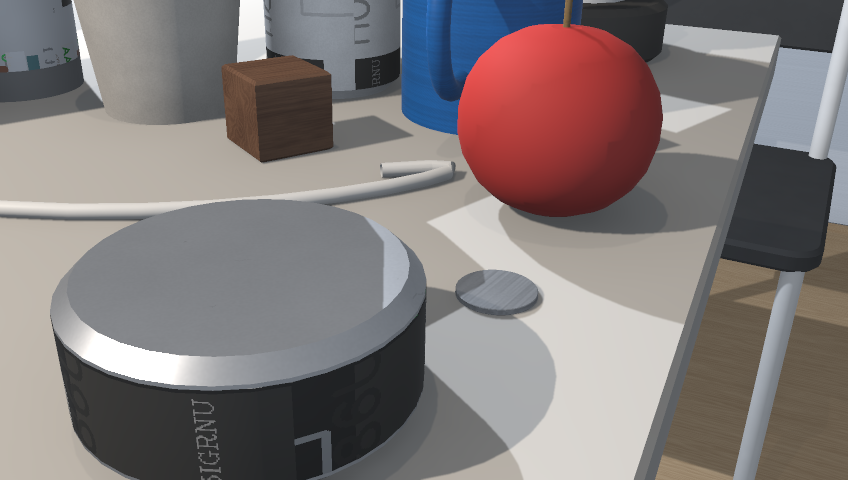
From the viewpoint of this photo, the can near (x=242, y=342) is seventeen centimetres away.
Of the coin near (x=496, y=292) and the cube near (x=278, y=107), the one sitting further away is the cube.
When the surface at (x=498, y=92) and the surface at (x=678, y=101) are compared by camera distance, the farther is the surface at (x=678, y=101).
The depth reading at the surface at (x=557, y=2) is thirty-seven centimetres.
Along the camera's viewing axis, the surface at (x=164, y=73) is thirty-eight centimetres out.
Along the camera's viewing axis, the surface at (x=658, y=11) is fifty-one centimetres out.
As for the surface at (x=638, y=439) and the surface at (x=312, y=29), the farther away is the surface at (x=312, y=29).
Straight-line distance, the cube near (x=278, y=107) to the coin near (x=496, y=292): fourteen centimetres.
